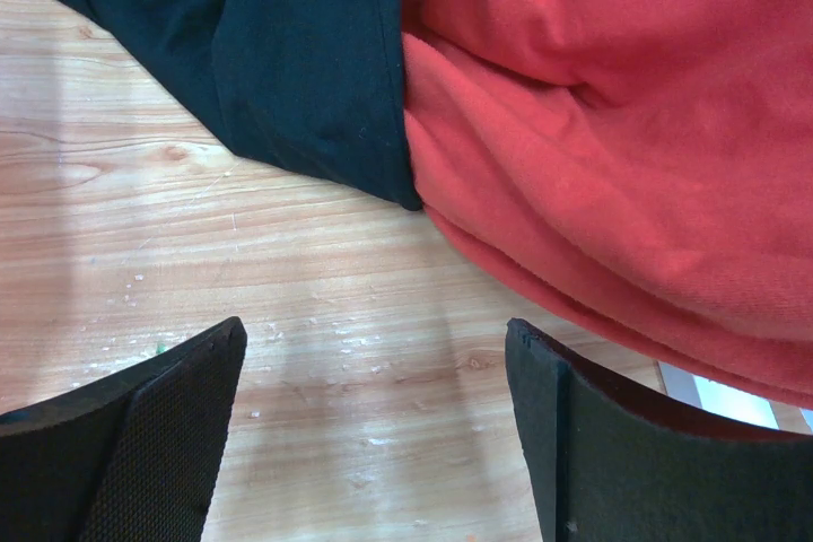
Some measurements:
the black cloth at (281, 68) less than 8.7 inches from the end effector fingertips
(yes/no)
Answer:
yes
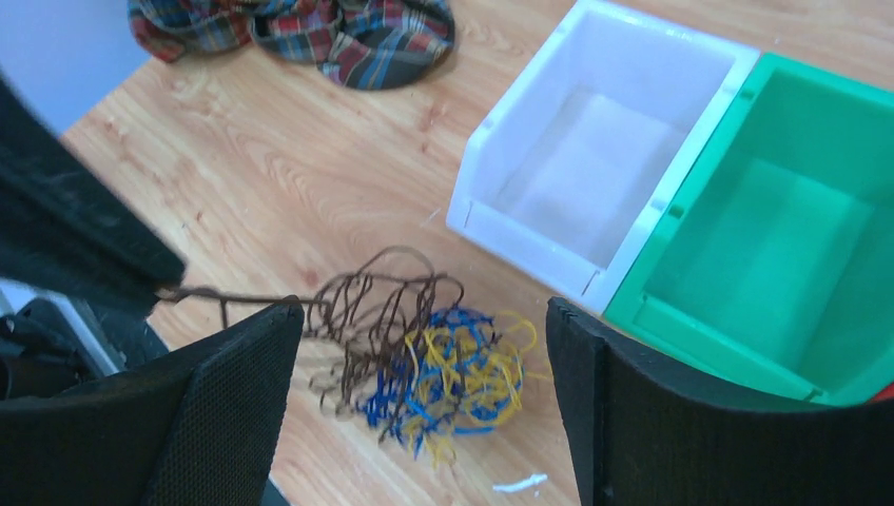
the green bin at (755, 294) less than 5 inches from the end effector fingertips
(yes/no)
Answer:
no
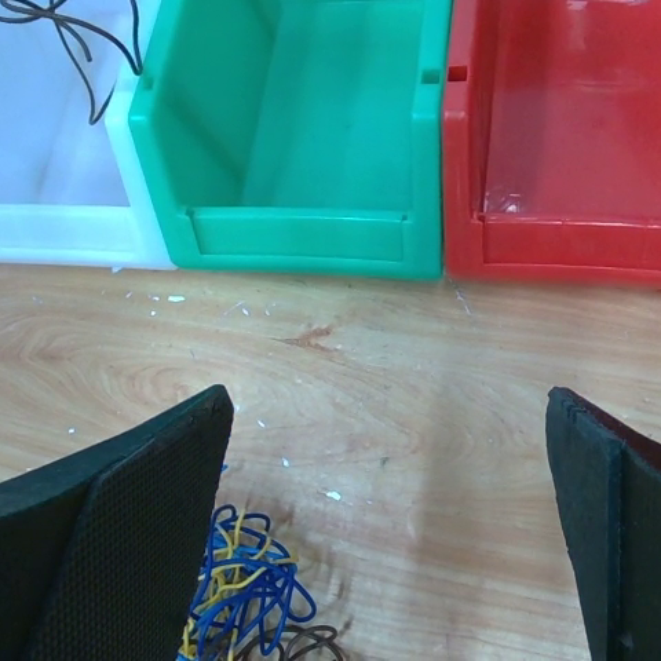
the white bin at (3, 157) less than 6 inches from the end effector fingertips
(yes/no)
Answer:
no
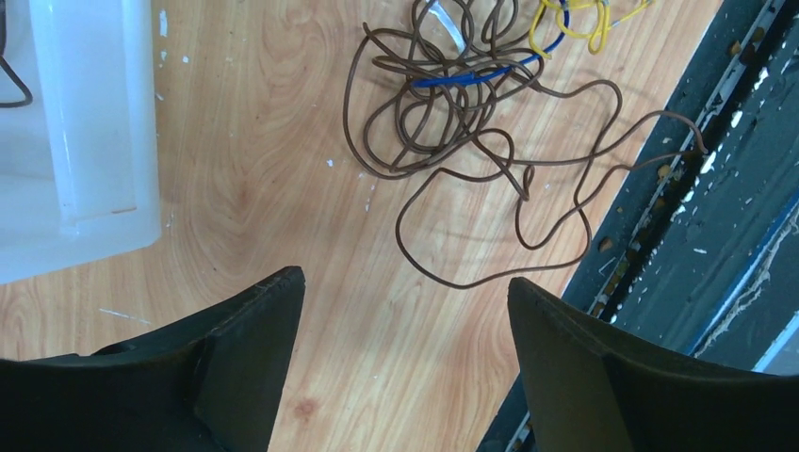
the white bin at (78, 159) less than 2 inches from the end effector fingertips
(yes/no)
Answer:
no
